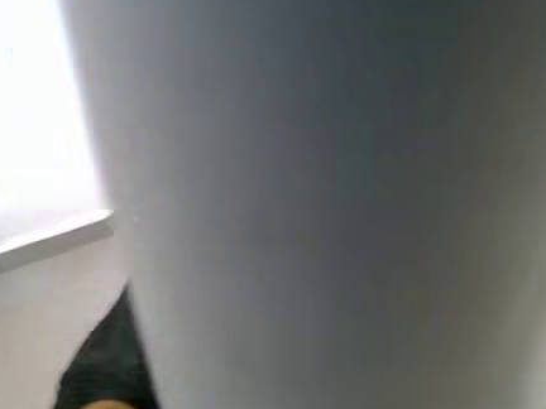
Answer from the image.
How far into the scene is the surface at (x=186, y=325), counting from the camera? Use a full sentence.
The image puts the surface at (x=186, y=325) at a depth of 2.5 inches.

If I'm looking through this camera, how far away is the surface at (x=465, y=107)? Use a full sentence.
Along the camera's viewing axis, the surface at (x=465, y=107) is 1.8 inches out.

From this vantage point, how far off is the surface at (x=185, y=321)? Use a full sentence.
The surface at (x=185, y=321) has a depth from the camera of 2.5 inches.

How long would a straight line from the surface at (x=387, y=96) to the surface at (x=465, y=107) be? Use a full sentence.
Taking depth into account, the surface at (x=387, y=96) and the surface at (x=465, y=107) are 0.3 inches apart.

